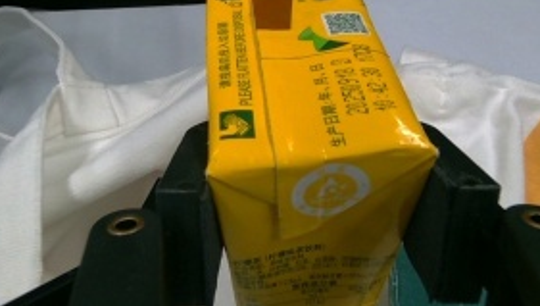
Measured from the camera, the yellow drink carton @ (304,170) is 69 mm away.
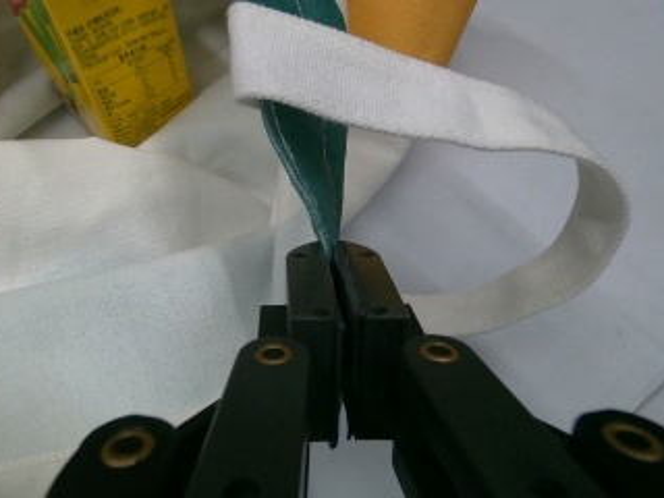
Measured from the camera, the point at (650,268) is 196 mm away.
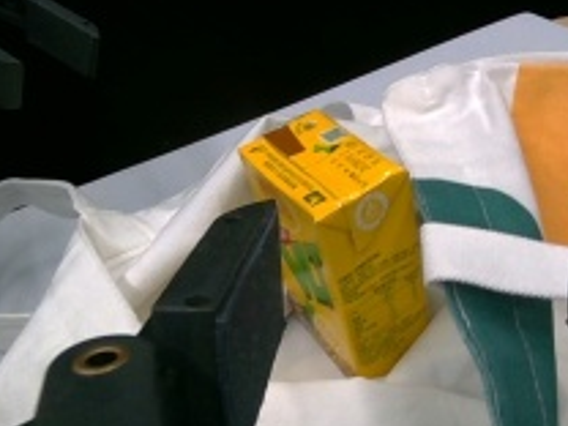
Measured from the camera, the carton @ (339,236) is 208 mm away.
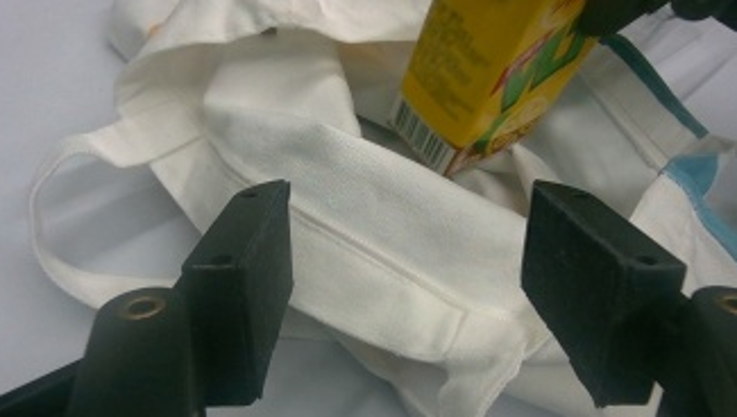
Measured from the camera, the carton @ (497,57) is 184 mm away.
